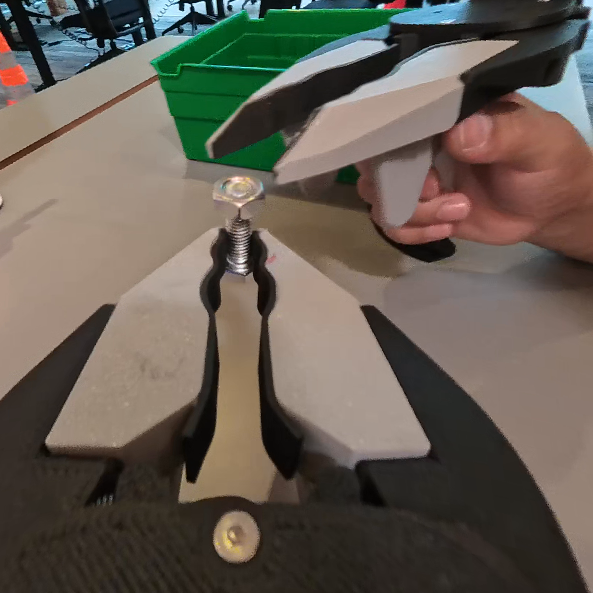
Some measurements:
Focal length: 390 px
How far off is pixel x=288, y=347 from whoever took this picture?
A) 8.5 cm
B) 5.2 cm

A

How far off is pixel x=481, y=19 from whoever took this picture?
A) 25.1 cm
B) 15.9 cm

B

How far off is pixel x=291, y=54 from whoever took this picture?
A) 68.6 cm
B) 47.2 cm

B

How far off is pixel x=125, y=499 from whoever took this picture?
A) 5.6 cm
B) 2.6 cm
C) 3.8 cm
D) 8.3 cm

A

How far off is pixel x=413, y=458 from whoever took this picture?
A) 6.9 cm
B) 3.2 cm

A

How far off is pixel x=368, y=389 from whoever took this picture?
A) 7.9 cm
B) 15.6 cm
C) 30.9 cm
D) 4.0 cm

A

